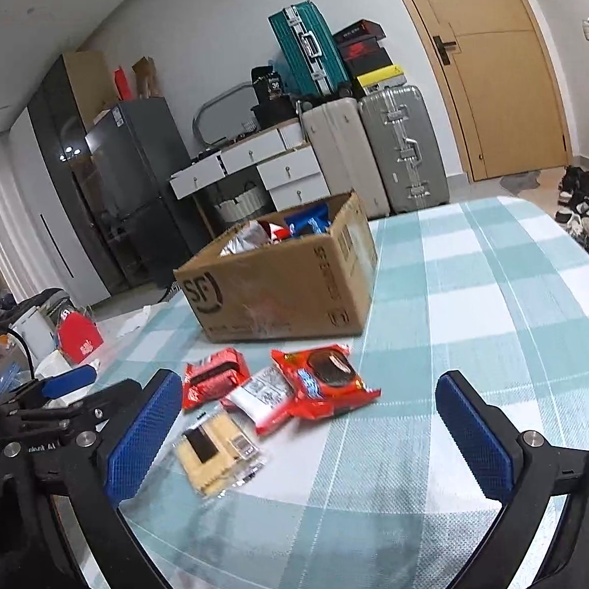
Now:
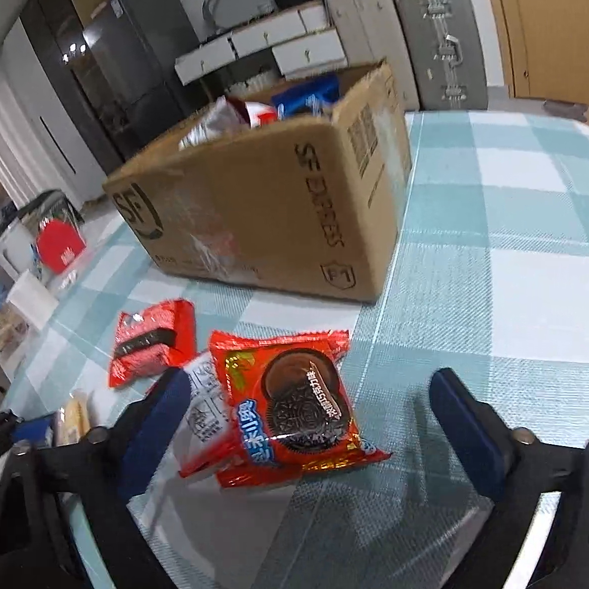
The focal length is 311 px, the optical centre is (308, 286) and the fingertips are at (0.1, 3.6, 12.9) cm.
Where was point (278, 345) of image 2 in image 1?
[313, 349]
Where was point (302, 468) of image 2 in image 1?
[334, 399]
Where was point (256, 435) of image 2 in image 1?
[310, 380]
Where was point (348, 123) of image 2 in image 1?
[337, 235]
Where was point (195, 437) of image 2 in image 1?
[267, 406]
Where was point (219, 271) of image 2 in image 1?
[261, 331]
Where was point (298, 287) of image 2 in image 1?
[315, 332]
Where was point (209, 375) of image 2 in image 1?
[270, 376]
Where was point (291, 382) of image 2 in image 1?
[323, 362]
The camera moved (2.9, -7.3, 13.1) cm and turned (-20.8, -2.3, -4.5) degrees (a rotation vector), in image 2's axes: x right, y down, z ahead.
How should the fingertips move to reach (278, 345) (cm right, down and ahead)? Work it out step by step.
In image 1: (313, 349)
Lens distortion: small
With the camera's turn undone = (313, 349) rotated by (20.8, 2.3, 4.5) degrees = (325, 236)
Shift in y = 236 - 345 = -109 px
Pixels from centre = 236 - 286 = -50 px
Depth = (focal length * move down - pixels from centre * move ahead) / shift = (311 * (-7.3) - (-50) * 13.1) / (-109) = (-2270.3 - (-655)) / (-109) = -1615.3 / (-109) = 14.8 cm
Right of the camera = (x - centre x) * depth / focal length = (278 - 308) * 14.8 / 311 = -1.4 cm
Down from the camera = (y - centre y) * depth / focal length = (345 - 286) * 14.8 / 311 = 2.8 cm
Offset = (right, down, depth) - fingertips = (-1.4, 2.8, 14.8) - (0.1, 3.6, 12.9) = (-1.5, -0.8, 1.9) cm
Between the fingers? no
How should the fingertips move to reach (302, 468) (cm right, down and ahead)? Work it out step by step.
In image 1: (334, 399)
Lens distortion: significant, but it mostly cancels in the depth
With the camera's turn undone = (334, 399) rotated by (20.8, 2.3, 4.5) degrees = (341, 284)
Shift in y = 284 - 468 = -184 px
Pixels from centre = 284 - 286 = -2 px
Depth = (focal length * move down - pixels from centre * move ahead) / shift = (311 * (-7.3) - (-2) * 13.1) / (-184) = (-2270.3 - (-26.2)) / (-184) = -2244.1 / (-184) = 12.2 cm
Right of the camera ~ -0.3 cm
Down from the camera ~ 8.1 cm
Offset = (right, down, depth) - fingertips = (-0.3, 8.1, 12.2) - (0.1, 3.6, 12.9) = (-0.4, 4.5, -0.7) cm
Between the fingers? no
